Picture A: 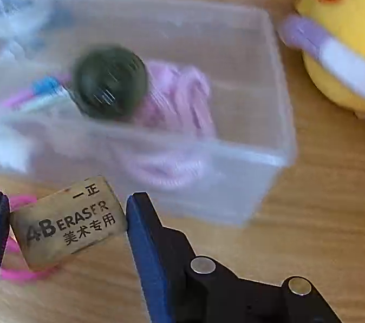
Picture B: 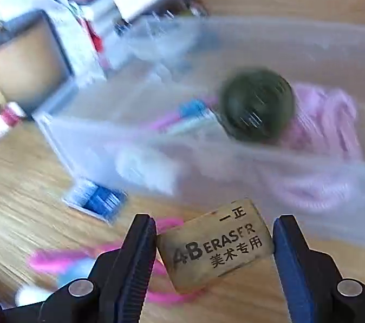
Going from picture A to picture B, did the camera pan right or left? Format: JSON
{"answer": "left"}
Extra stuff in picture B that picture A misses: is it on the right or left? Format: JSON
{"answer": "left"}
